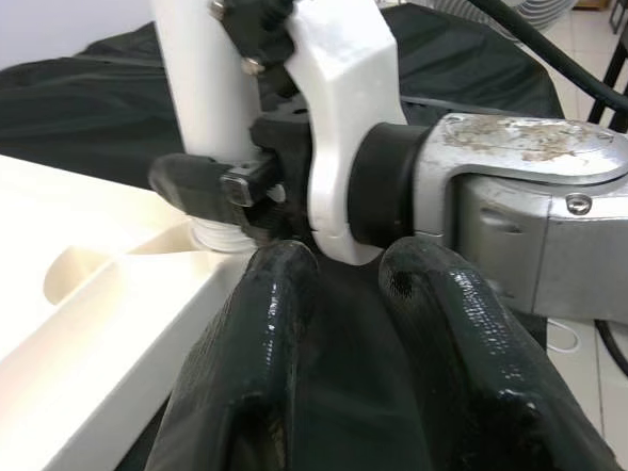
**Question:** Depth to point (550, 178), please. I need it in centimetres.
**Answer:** Around 11.5 centimetres.

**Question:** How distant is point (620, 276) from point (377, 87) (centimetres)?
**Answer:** Around 9.0 centimetres, point to point.

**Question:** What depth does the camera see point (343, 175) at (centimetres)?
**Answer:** Close to 14.1 centimetres.

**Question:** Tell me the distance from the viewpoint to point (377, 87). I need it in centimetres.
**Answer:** 14.2 centimetres, roughly.

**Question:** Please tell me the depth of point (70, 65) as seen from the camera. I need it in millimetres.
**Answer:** Depth: 508 millimetres.

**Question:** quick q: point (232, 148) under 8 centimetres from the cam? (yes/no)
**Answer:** no

